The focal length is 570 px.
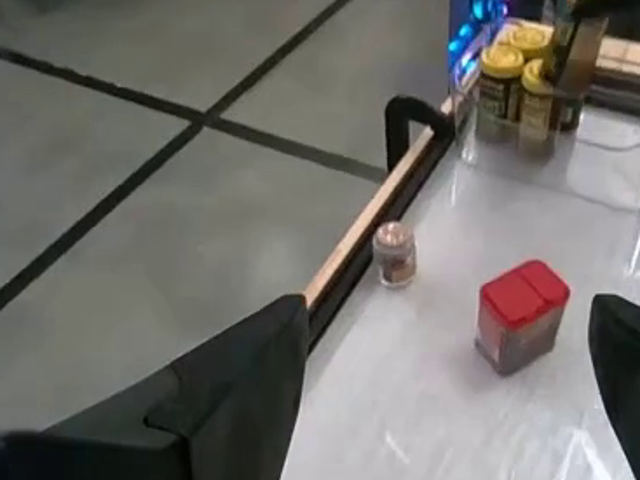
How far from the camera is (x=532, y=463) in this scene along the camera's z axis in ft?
1.40

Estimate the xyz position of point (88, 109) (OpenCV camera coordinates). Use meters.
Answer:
(-0.948, -0.546, 2.486)

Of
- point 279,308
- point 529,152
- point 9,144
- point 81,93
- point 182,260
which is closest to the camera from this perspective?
point 279,308

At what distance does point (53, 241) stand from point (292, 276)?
82.7 cm

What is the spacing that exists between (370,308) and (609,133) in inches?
14.91

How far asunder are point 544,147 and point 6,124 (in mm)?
2426

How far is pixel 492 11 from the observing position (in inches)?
69.50

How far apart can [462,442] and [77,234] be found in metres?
1.78

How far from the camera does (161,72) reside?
102.91 inches

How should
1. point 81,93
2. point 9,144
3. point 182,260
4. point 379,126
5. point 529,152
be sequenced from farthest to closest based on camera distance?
point 81,93
point 9,144
point 379,126
point 182,260
point 529,152

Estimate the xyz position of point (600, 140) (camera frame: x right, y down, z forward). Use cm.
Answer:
(34.3, -12.2, 64.7)

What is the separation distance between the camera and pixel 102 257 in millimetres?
1889

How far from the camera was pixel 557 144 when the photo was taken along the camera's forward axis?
2.090 ft

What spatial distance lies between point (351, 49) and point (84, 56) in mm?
1260

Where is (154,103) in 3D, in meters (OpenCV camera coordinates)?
(-0.674, -0.566, 2.447)

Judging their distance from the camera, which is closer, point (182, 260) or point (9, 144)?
point (182, 260)

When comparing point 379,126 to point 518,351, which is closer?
point 518,351

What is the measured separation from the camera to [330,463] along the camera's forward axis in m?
0.46

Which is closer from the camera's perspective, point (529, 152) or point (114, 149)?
point (529, 152)

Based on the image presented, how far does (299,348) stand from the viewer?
100mm

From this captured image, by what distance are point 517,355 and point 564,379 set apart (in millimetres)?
52

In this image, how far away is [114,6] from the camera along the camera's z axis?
3.13m

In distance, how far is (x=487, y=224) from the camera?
594 millimetres
